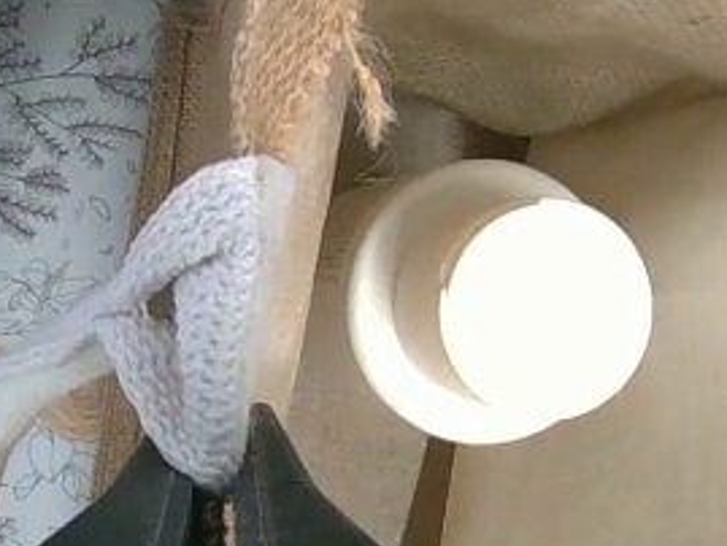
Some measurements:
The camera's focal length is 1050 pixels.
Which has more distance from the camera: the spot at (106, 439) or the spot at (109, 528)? the spot at (106, 439)
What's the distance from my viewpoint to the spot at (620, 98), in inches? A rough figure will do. 12 inches
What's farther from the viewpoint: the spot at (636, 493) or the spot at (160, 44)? the spot at (160, 44)
